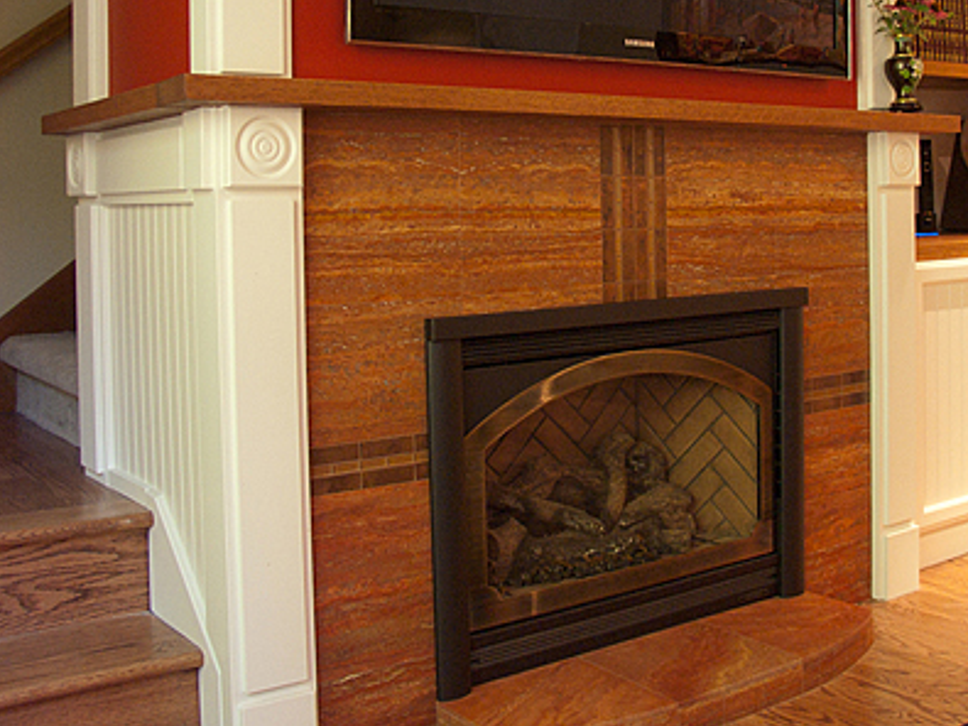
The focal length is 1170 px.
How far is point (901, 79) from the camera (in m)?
2.934
